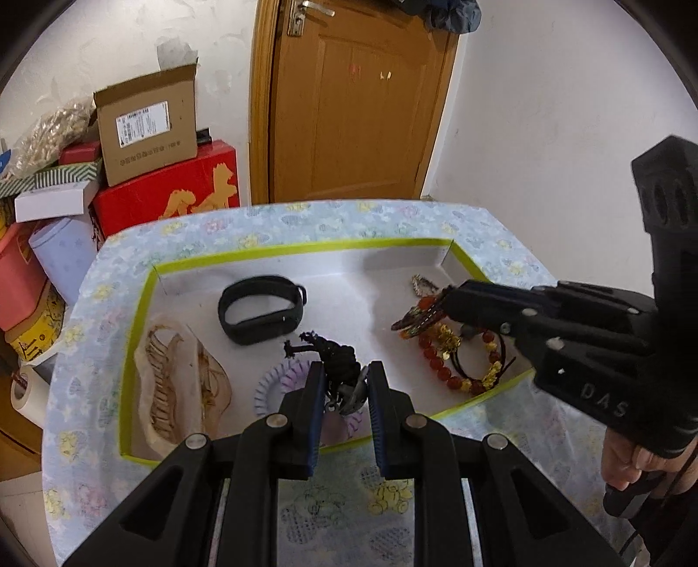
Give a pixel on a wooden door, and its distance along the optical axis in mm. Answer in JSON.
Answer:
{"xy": [354, 100], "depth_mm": 764}

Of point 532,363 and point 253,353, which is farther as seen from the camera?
point 253,353

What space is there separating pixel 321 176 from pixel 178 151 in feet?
1.84

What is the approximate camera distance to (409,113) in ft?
3.06

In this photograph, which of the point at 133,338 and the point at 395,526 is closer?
the point at 395,526

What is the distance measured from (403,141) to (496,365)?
1154mm

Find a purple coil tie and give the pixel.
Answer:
[269,383]

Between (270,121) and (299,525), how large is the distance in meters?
0.92

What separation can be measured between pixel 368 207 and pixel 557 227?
1.01m

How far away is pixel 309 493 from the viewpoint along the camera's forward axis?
0.384ft

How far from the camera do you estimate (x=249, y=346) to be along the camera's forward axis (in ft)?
0.58

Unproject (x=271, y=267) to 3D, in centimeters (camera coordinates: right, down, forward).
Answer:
(-6.0, -2.7, 21.3)

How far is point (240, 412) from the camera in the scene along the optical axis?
0.471 ft

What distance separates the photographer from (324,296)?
0.714 ft

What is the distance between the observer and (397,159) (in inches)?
42.96

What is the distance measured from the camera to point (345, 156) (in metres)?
0.93

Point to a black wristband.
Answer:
[262, 312]

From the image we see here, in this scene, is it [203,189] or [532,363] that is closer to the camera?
[532,363]

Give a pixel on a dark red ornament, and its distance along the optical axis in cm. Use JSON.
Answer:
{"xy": [429, 352], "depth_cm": 18.4}

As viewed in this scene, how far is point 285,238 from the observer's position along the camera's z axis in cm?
27.0

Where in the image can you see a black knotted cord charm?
[336, 358]

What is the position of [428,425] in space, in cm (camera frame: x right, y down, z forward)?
(2.6, 3.9, 7.5)
